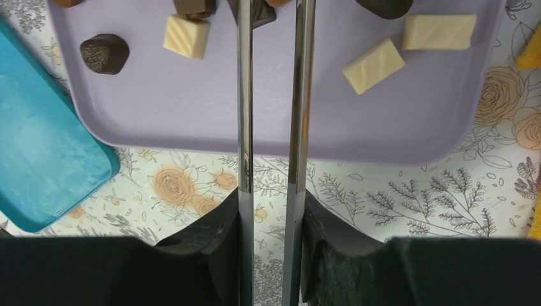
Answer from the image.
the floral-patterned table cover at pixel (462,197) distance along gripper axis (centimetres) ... 3.0
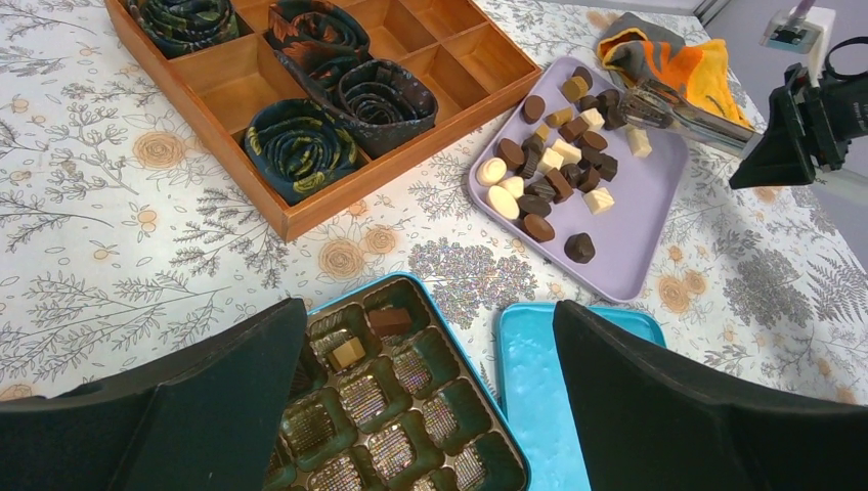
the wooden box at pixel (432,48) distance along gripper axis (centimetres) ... 38.2
